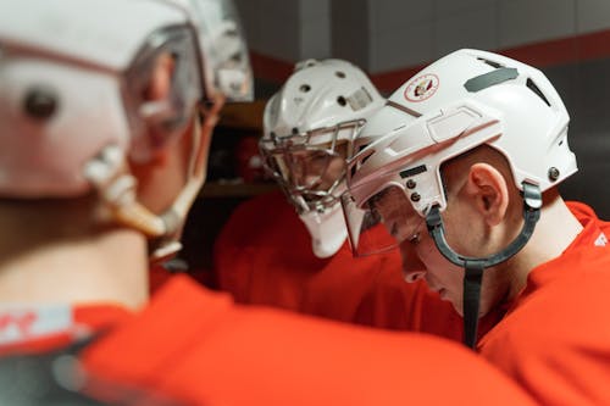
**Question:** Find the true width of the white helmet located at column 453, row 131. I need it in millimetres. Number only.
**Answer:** 237

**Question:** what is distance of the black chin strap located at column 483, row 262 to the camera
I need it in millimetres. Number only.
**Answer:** 1008

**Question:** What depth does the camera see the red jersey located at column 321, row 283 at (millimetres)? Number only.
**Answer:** 1375

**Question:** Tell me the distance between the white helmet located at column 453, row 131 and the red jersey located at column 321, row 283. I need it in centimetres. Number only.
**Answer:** 45.2

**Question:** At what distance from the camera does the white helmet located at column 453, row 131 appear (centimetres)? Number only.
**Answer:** 99.9

